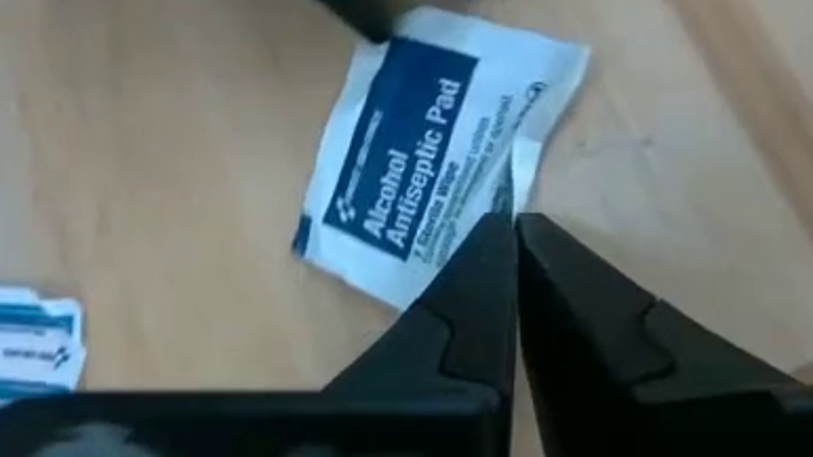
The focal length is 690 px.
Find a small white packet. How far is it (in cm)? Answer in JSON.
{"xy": [455, 93], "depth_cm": 12.0}
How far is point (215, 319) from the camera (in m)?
0.132
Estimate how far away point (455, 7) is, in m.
0.123
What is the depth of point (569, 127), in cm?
11.3
